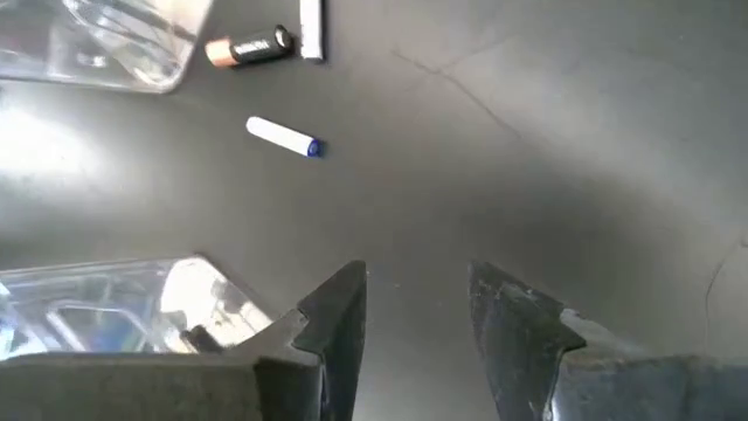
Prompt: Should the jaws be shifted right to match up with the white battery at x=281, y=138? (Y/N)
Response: N.

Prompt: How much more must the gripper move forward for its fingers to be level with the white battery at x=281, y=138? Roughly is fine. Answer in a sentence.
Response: The white battery at x=281, y=138 lies ahead of the gripper tips, along the gripper axis, by 4 in.

